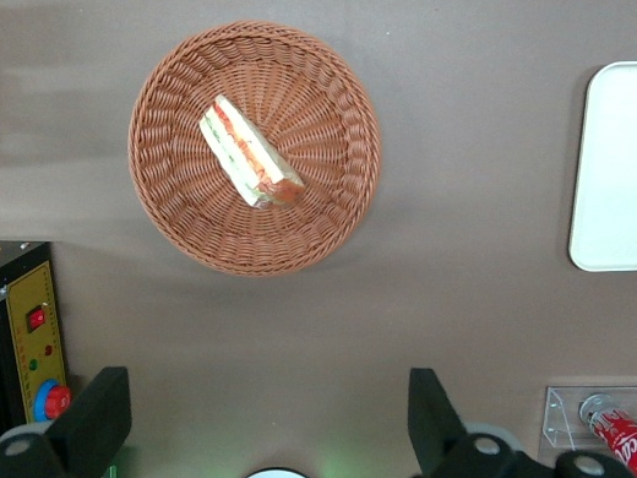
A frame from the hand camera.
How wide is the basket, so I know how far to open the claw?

292 millimetres

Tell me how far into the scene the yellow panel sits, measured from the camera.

599 millimetres

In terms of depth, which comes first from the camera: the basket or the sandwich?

The sandwich

